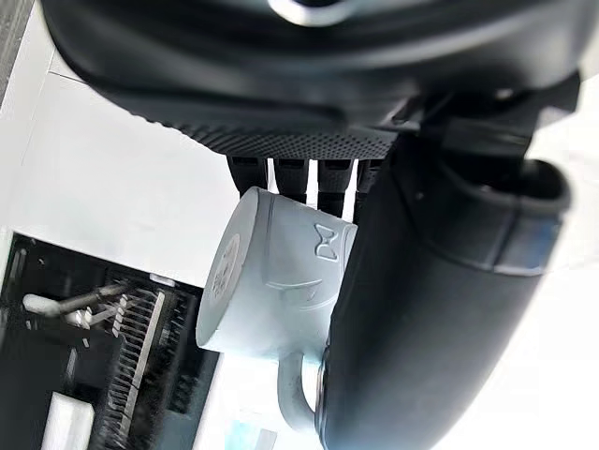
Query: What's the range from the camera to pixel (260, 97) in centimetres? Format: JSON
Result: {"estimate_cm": 4.9}
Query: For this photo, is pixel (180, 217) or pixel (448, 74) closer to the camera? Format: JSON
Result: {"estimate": "pixel (448, 74)"}
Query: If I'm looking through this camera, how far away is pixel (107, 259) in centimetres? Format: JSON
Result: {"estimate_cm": 73.1}
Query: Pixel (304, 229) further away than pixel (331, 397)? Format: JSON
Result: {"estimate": true}
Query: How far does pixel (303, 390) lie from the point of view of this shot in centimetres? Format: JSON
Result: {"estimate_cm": 9.7}
